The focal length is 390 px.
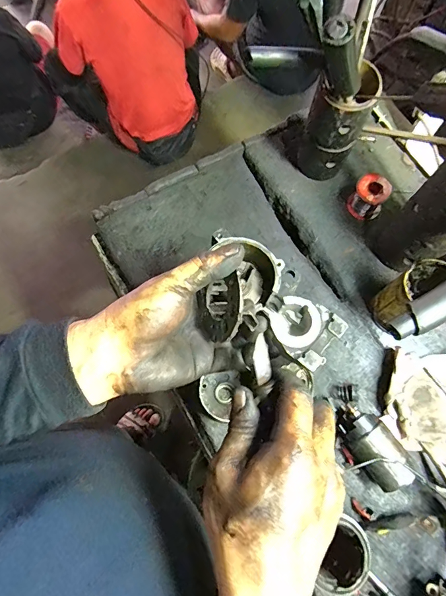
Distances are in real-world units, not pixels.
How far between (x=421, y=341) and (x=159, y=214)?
440 millimetres

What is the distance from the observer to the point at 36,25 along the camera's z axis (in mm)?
1601

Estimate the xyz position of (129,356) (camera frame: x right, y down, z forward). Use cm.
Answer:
(-6.7, 4.2, 28.1)

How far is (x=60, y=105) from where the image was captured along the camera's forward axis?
5.312 feet

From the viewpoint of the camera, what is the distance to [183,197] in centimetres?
63.1

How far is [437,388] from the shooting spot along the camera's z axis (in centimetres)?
53.3

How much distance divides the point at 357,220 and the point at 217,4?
4.441ft

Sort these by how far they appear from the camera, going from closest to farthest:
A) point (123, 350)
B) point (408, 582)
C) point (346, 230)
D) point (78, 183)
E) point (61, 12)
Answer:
point (123, 350) < point (408, 582) < point (346, 230) < point (61, 12) < point (78, 183)

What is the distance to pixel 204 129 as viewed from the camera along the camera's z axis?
156.8 cm

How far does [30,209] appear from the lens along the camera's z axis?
55.81 inches

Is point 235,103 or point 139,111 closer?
point 139,111

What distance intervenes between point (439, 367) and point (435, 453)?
11.3 cm

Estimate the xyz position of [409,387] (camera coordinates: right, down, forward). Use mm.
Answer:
(251, 120, 525)

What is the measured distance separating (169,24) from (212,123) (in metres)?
0.428

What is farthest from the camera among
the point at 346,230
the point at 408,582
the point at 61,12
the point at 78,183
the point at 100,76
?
the point at 78,183

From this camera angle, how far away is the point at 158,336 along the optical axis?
11.19 inches

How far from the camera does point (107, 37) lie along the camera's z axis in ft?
3.770

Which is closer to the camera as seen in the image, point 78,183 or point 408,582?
point 408,582

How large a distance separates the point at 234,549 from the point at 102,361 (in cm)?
14.6

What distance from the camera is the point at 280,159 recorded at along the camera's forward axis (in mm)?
650

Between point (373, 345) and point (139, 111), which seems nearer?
point (373, 345)

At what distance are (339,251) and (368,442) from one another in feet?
0.927

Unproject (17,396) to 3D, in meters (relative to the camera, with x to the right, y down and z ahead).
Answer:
(-0.143, 0.069, 0.272)
